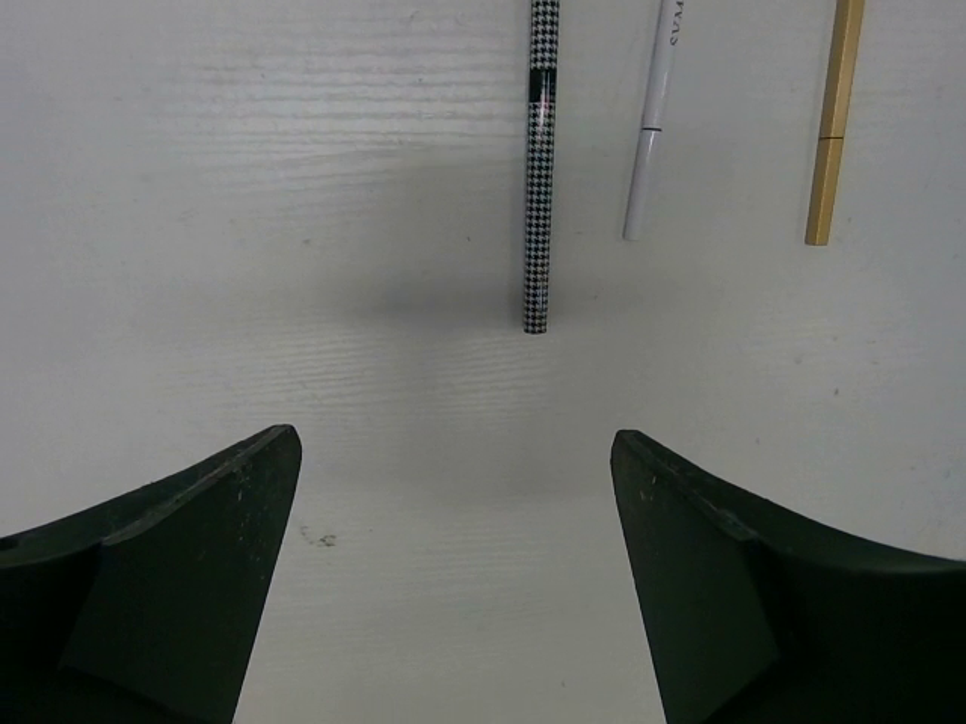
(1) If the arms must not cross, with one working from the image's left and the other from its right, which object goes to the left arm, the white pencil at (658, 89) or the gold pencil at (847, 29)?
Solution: the white pencil
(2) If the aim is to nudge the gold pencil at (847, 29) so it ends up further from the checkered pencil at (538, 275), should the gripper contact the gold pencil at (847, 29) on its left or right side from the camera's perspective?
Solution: left
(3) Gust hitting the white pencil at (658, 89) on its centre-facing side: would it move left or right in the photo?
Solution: right
